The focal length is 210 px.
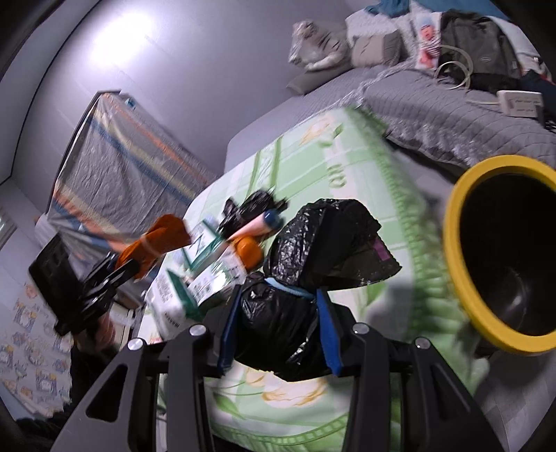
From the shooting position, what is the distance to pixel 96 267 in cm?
22.1

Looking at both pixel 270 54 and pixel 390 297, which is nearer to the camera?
pixel 390 297

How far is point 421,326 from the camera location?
14.3cm

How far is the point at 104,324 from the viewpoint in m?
0.22

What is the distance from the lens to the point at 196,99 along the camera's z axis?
1.55m

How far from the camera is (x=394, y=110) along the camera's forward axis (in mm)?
730

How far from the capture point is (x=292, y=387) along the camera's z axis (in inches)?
6.86

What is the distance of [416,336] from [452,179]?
3.264 ft

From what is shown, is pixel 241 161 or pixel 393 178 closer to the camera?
pixel 393 178

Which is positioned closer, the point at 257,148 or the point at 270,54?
the point at 257,148

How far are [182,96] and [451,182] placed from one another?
6.942 feet

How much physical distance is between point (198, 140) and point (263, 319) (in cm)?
210.1

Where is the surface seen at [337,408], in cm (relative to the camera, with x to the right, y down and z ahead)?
(5.2, 15.0, 13.7)

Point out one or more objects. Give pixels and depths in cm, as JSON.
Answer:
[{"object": "blue cap", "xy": [271, 218], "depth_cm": 34.7}]

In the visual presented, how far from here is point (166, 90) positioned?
1.41 meters

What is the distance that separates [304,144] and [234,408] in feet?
1.71

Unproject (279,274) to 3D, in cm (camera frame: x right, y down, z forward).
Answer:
(0.1, 2.1, 11.6)

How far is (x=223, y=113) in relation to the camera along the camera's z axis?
170.1 cm
